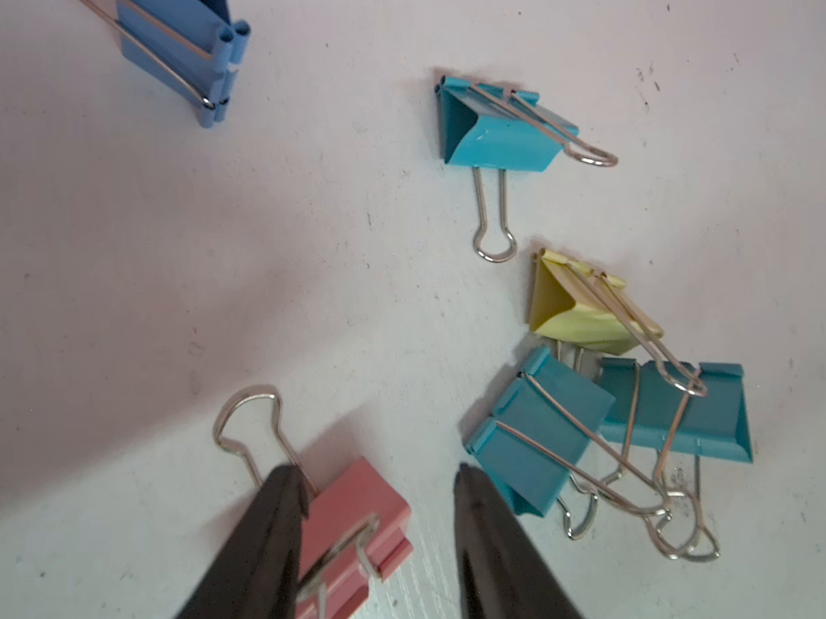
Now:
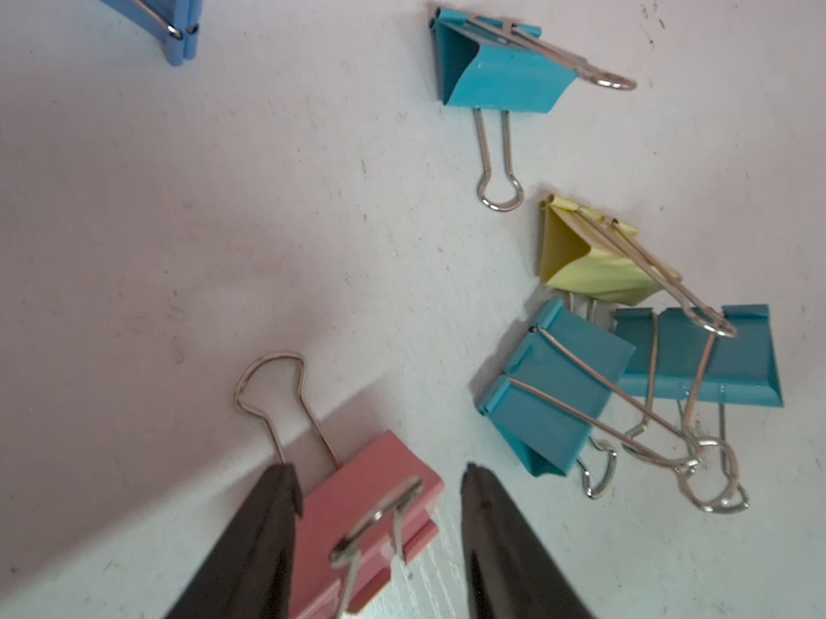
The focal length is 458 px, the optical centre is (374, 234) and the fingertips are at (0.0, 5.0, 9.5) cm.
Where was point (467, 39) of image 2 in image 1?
[468, 108]
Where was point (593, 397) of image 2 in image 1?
[573, 443]
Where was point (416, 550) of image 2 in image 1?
[391, 568]
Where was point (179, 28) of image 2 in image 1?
[213, 101]
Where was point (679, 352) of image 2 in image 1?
[658, 403]
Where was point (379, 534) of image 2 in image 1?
[354, 554]
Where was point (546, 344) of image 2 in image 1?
[531, 389]
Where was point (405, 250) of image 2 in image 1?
[404, 297]
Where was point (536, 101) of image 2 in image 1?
[531, 163]
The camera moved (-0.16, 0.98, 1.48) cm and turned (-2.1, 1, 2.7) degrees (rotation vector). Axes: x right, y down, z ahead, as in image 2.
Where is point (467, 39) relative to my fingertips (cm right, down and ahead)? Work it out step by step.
Same point in image 1: (468, 108)
Lens distortion: small, but non-square pixels can throw off triangulation
Estimated depth ≈ 15.6 cm
Right of the camera ≈ 3.2 cm
Down from the camera ≈ -6.2 cm
Offset = (right, down, depth) - fingertips = (3.2, -6.2, 15.6) - (0.0, 5.0, 9.5) = (3.2, -11.2, 6.1) cm
Between the fingers? no
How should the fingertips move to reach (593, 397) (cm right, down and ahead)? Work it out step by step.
Same point in image 1: (573, 443)
Lens distortion: small
With the camera's turn undone = (573, 443) rotated by (2.1, -1, -2.7) degrees = (570, 412)
Shift in x = 570 - 593 = -23 px
Pixels from centre = 570 - 374 = 196 px
Depth = (focal length * move right - pixels from centre * move ahead) / shift = (458 * (-0.16) - 196 * 1.48) / (-23) = (-73.28 - 290.08) / (-23) = -363.36 / (-23) = 15.8 cm
Right of the camera ≈ 7.6 cm
Down from the camera ≈ 5.3 cm
Offset = (right, down, depth) - fingertips = (7.6, 5.3, 15.8) - (0.0, 5.0, 9.5) = (7.6, 0.3, 6.3) cm
Between the fingers? no
